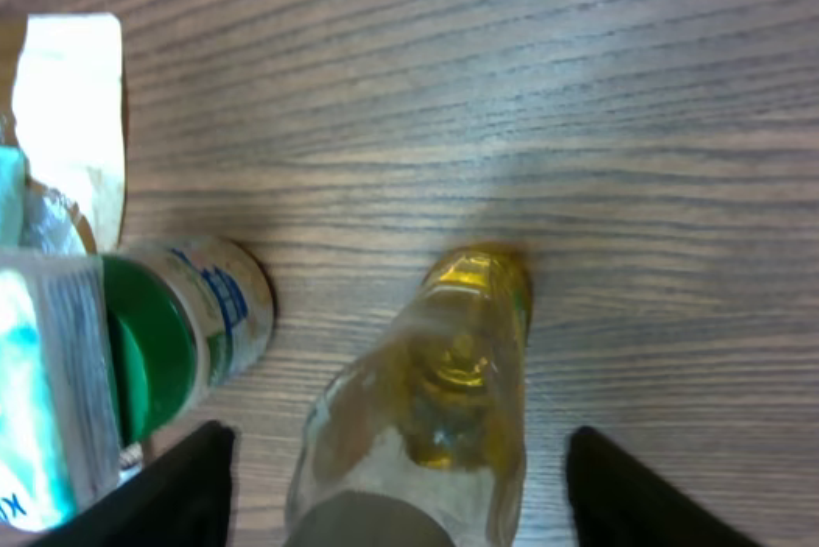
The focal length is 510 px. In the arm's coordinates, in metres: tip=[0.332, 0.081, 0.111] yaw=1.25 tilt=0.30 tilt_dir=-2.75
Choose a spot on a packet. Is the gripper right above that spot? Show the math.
Packet: at (19, 78)
Spot straight below the gripper: (470, 291)
Error right in the image ≈ -0.203 m
Error up in the image ≈ 0.088 m
Image right, in the arm's axes = (cos(yaw), sin(yaw)) = (cos(1.25), sin(1.25)) = (0.315, 0.949)
Image up, in the arm's axes = (-sin(yaw), cos(yaw)) = (-0.949, 0.315)
Move = error right * image right + error up * image up = -0.203 * (0.315, 0.949) + 0.088 * (-0.949, 0.315) = (-0.147, -0.165) m
New position = tip + move = (0.332, 0.081) + (-0.147, -0.165) = (0.185, -0.084) m
Distance to move = sqrt((-0.147)^2 + (-0.165)^2) = 0.221 m
Lined up (within 0.02 m)? 0.221 >= 0.02, so no
